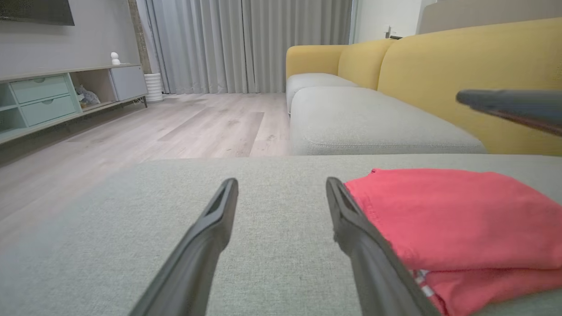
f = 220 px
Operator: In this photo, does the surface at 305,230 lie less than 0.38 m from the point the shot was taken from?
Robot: Yes.
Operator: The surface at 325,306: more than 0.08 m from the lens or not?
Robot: Yes.
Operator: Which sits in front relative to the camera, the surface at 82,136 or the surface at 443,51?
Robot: The surface at 443,51.
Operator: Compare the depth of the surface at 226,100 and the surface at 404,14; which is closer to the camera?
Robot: The surface at 404,14.
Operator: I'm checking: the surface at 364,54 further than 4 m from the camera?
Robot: No.
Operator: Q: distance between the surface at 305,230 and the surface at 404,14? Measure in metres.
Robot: 2.18 m.
